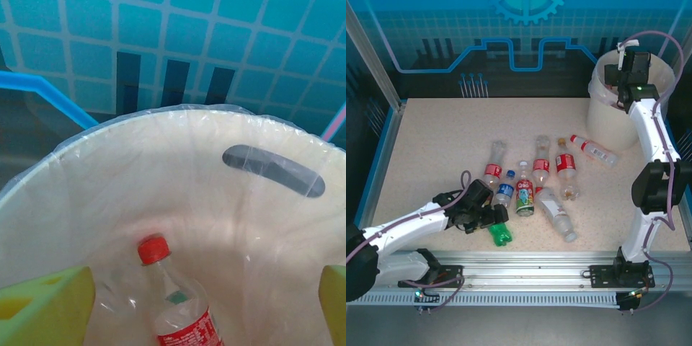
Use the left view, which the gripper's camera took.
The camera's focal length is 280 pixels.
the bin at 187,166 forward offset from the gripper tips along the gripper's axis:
13.7 centimeters
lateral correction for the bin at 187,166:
left
